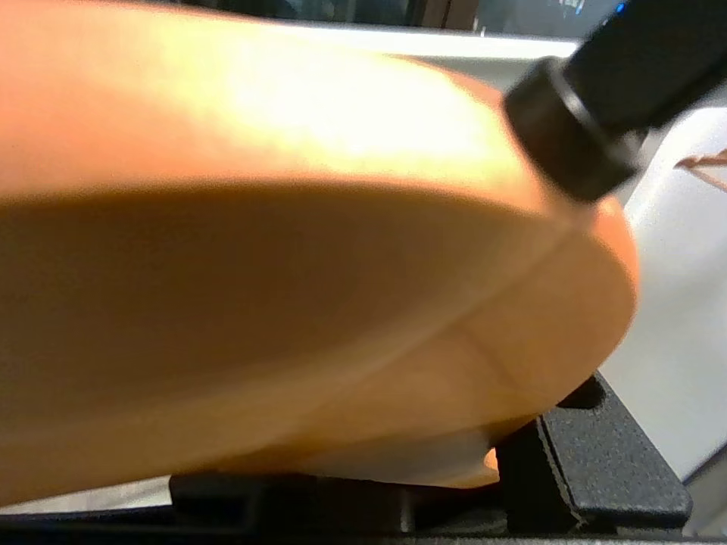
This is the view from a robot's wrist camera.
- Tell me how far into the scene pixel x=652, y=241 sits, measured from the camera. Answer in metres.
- About 1.485 metres
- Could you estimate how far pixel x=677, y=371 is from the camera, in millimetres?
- About 1519 millimetres
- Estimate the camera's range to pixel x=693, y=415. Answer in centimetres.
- About 151.1 centimetres
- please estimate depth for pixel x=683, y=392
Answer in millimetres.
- About 1516 millimetres
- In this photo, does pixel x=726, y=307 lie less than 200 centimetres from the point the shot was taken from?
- Yes
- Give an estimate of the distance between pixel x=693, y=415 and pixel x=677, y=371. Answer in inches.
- About 5.6 inches
